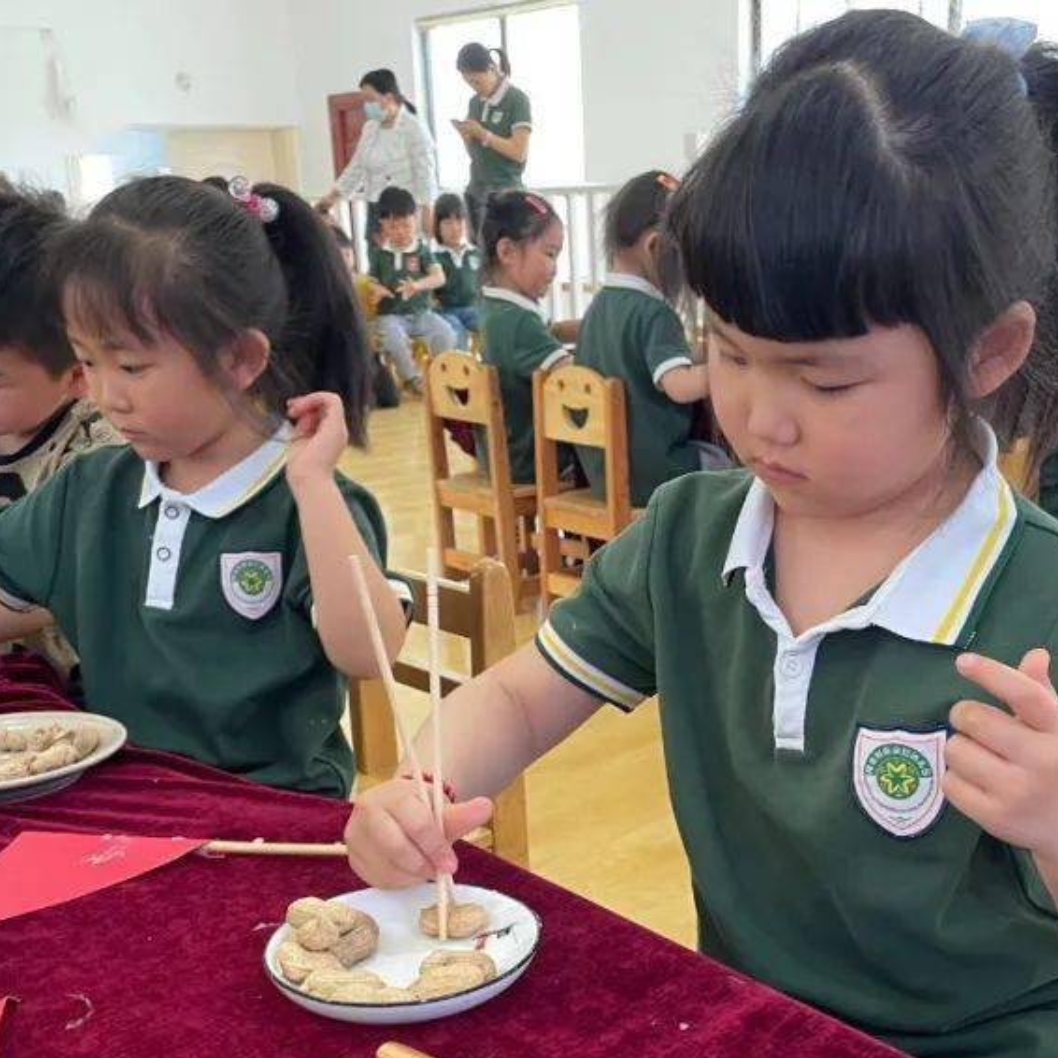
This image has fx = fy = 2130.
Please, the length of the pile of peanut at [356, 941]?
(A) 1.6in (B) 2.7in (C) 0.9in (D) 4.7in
D
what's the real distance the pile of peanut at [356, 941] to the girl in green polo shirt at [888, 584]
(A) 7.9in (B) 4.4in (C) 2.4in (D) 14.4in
D
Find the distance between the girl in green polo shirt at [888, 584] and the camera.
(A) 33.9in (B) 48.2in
B
